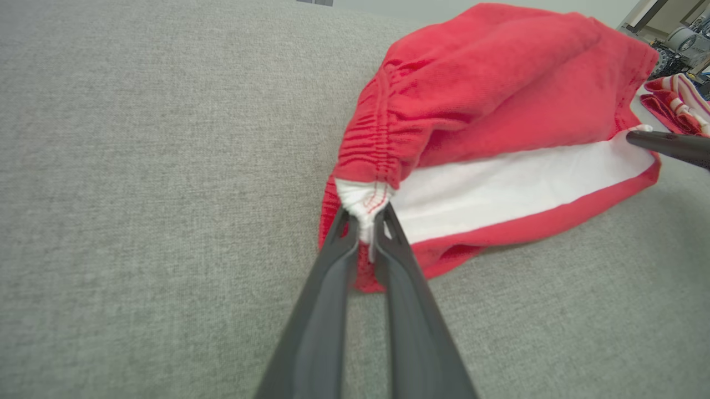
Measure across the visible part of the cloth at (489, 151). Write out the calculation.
True span ≈ 12.9 cm
Endpoints: (445, 23), (521, 241)
Span in the image = √((521 − 445)² + (241 − 23)²) = 231 px
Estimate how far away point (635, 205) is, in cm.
19.1
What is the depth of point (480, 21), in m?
0.165
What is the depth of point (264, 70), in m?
0.178
